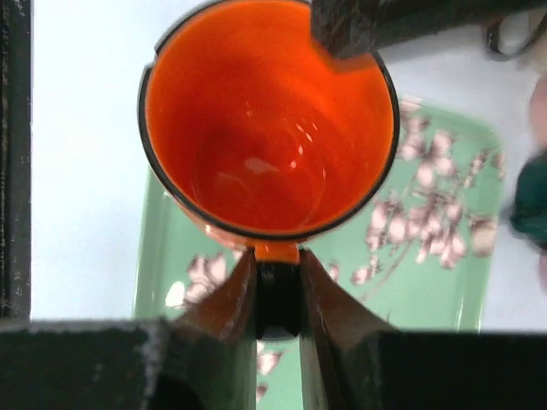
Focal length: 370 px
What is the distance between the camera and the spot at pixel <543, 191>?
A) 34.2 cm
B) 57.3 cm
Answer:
A
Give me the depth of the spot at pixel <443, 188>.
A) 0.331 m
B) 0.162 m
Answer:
A
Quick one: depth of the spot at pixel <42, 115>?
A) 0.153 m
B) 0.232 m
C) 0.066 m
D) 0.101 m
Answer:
B
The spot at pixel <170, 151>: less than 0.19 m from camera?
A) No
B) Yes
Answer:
B
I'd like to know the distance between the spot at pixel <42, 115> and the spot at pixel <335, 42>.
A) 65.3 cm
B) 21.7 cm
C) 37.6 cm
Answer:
B
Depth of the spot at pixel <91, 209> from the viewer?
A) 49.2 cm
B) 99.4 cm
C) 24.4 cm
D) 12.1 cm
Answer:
C
